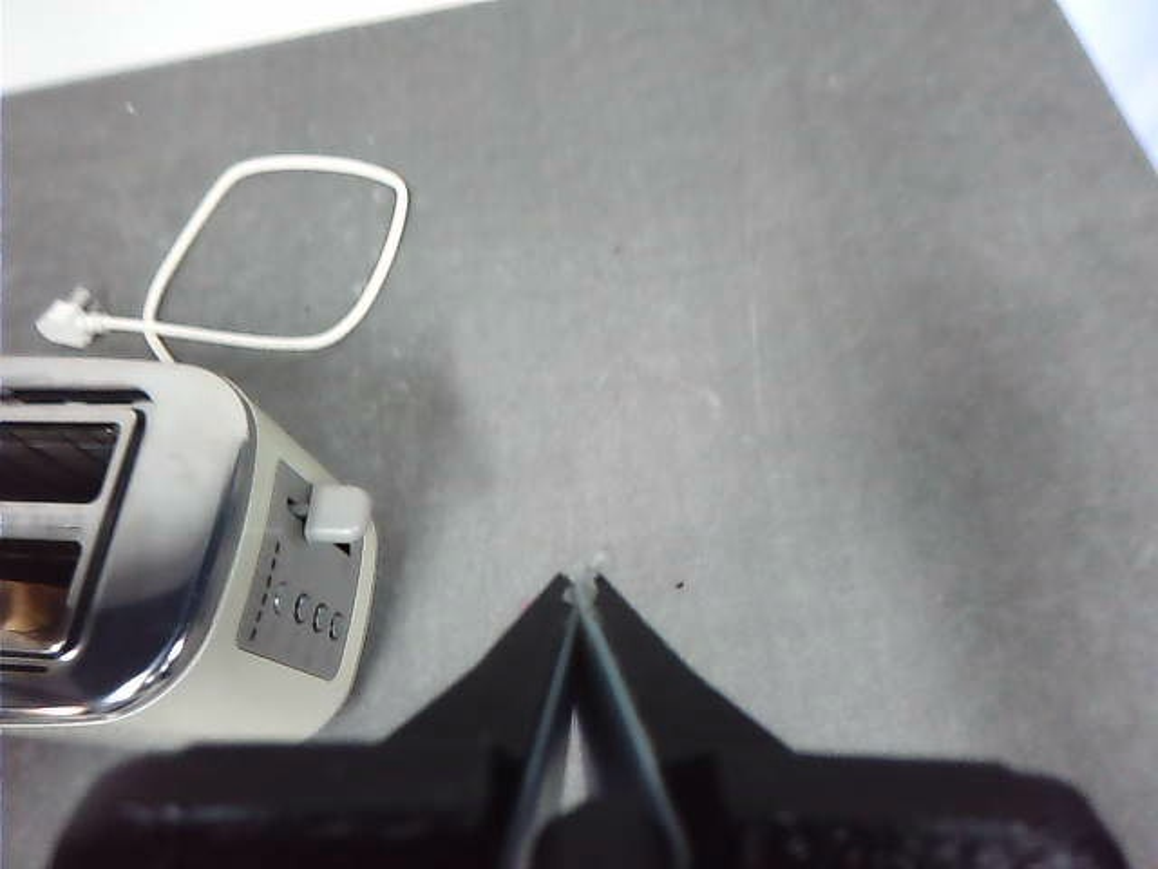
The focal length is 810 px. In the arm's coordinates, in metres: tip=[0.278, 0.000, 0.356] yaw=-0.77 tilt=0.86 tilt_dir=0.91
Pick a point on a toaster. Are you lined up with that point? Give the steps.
Toaster: pixel (187, 562)
Where the gripper would land if it went straight down: (661, 776)
Offset right in the image ≈ -0.173 m
Offset up in the image ≈ 0.059 m
Image right, in the arm's axes = (cos(yaw), sin(yaw)) = (cos(-0.77), sin(-0.77)) = (0.718, -0.696)
Image up, in the arm's axes = (-sin(yaw), cos(yaw)) = (0.696, 0.718)
Move = offset right × image right + offset up × image up = -0.173 × (0.718, -0.696) + 0.059 × (0.696, 0.718) = (-0.083, 0.163) m
Target = tip + move = (0.278, 0.000) + (-0.083, 0.163) = (0.195, 0.163) m
Distance to move = √((-0.083)² + 0.163²) = 0.183 m
Lined up (within 0.02 m)? 0.183 ≥ 0.02, so no
